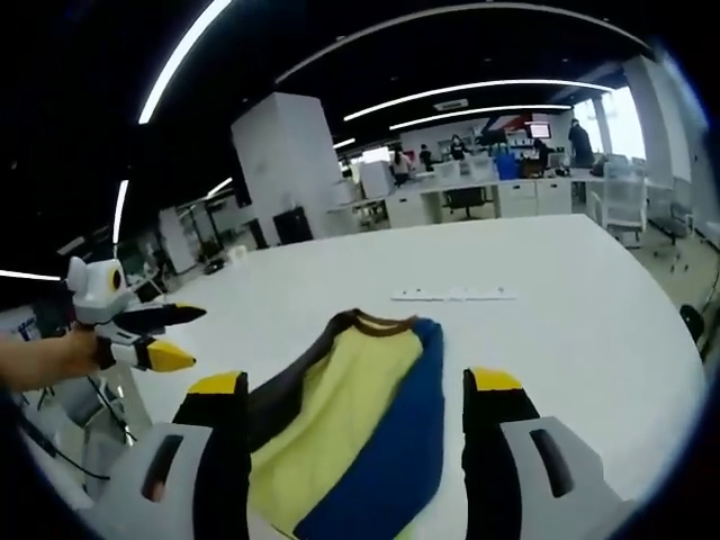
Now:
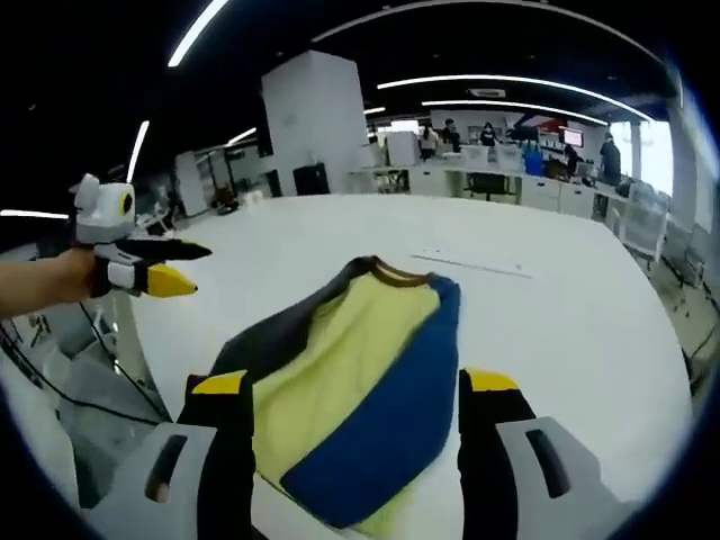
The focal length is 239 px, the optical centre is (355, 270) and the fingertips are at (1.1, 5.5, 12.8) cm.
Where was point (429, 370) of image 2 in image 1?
[418, 418]
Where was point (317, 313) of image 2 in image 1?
[307, 375]
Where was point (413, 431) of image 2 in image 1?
[408, 476]
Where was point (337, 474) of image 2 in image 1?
[341, 522]
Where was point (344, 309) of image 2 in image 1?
[332, 368]
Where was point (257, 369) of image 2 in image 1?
[256, 436]
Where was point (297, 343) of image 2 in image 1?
[292, 407]
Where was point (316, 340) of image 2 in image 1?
[309, 402]
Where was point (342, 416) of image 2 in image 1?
[340, 472]
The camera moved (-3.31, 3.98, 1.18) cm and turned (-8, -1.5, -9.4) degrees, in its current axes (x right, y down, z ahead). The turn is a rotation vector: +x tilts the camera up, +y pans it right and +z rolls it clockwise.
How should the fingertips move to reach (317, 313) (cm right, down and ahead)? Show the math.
Match in image 1: (307, 375)
Lens distortion: too large to triangulate
Depth ≈ 38.3 cm
Right of the camera ≈ -6.2 cm
Down from the camera ≈ 7.0 cm
From the fingertips = (right, down, depth) − fingertips = (-6.2, 7.0, 38.3) − (1.1, 5.5, 12.8) = (-7.3, 1.5, 25.5) cm
If I closed now, would that point be between the fingertips? no
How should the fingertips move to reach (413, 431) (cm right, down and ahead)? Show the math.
Match in image 1: (408, 476)
Lens distortion: too large to triangulate
Depth ≈ 19.3 cm
Right of the camera ≈ 5.7 cm
Down from the camera ≈ 16.0 cm
From the fingertips = (right, down, depth) − fingertips = (5.7, 16.0, 19.3) − (1.1, 5.5, 12.8) = (4.6, 10.5, 6.5) cm
If I closed now, would that point be between the fingertips? no
